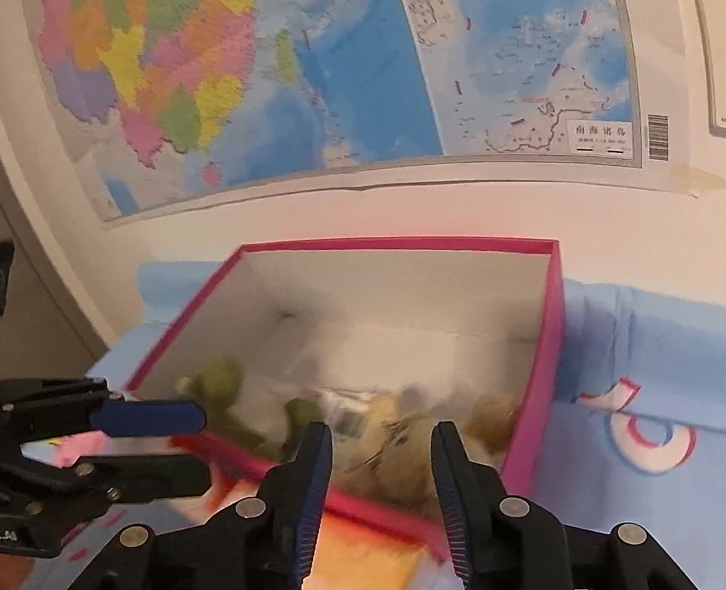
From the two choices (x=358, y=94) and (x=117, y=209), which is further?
(x=117, y=209)

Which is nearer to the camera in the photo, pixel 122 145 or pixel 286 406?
pixel 286 406

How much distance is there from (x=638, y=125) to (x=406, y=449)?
22.3 centimetres

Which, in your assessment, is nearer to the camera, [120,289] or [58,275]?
[120,289]

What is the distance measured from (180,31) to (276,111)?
0.491 ft

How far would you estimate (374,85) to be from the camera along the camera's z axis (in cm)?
25.1

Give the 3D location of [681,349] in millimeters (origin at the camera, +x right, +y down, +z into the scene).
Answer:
(213, 31, 201)

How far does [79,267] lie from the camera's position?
1.09 metres

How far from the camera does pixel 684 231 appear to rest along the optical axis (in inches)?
7.35

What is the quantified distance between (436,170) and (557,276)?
0.12m

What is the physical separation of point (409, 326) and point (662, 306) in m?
0.20

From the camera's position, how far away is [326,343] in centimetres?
36.4

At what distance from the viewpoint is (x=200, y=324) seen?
330 mm

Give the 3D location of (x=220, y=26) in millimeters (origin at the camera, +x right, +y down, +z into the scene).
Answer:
(-126, -238, 273)

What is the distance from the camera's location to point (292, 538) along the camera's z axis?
0.07m

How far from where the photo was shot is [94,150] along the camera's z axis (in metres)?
0.54

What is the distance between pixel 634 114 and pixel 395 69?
15.3cm

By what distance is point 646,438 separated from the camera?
196 mm

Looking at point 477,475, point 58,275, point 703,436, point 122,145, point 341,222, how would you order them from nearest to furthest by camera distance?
point 477,475
point 703,436
point 341,222
point 122,145
point 58,275

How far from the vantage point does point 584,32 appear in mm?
158

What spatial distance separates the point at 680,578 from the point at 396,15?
0.29m

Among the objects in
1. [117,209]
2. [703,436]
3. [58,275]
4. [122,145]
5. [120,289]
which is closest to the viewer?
[703,436]

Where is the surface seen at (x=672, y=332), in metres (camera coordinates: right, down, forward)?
(0.204, 0.020, 0.203)
